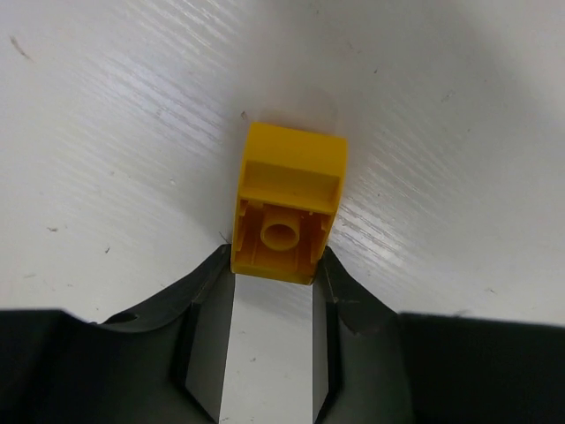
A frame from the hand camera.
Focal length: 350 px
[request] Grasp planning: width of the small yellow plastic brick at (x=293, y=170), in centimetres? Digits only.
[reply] 3.1
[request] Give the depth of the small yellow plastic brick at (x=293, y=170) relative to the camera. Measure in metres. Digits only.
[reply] 0.104
